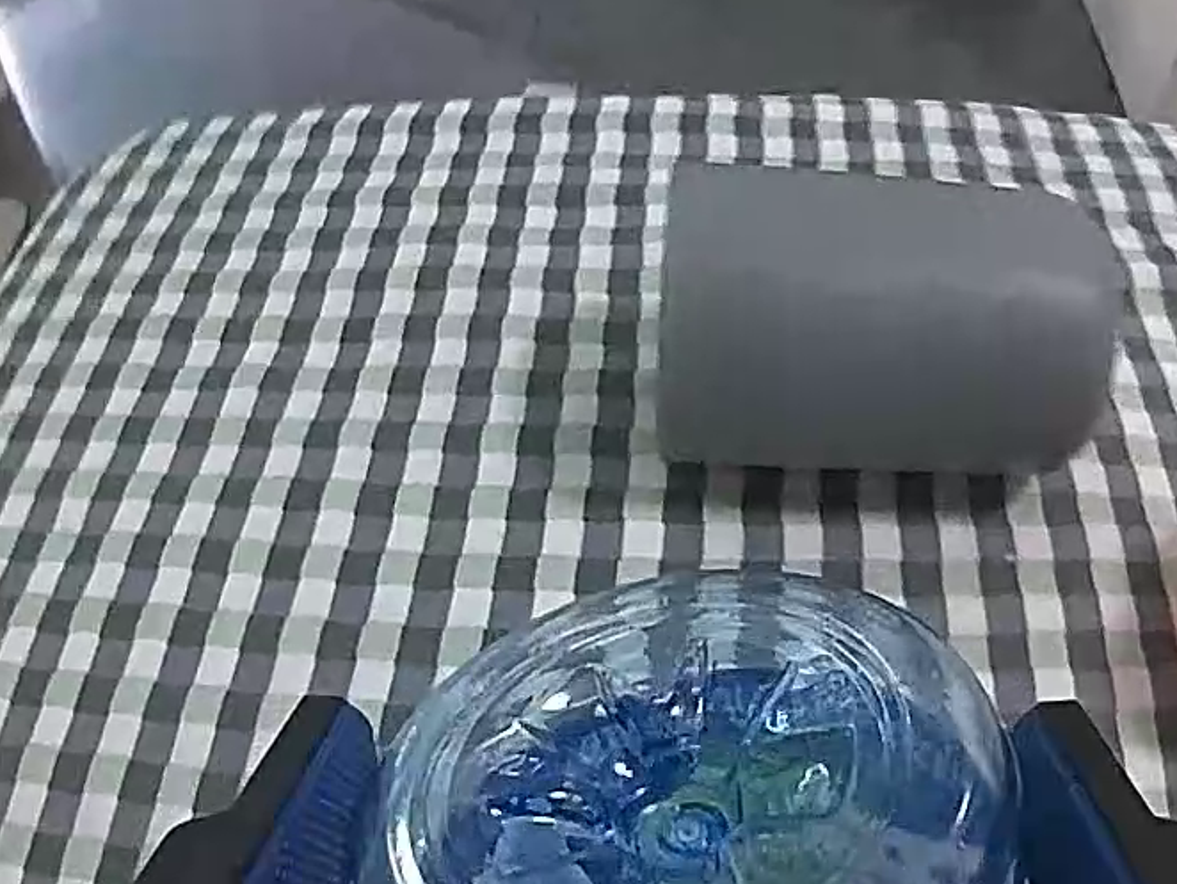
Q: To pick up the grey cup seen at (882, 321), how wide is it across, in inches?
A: It's about 2.6 in across.
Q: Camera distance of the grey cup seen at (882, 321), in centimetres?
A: The grey cup seen at (882, 321) sits about 22.5 cm away.
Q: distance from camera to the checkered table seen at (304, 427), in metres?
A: Around 0.278 m.
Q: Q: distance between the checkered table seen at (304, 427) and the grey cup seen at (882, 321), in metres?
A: My estimate is 0.153 m.
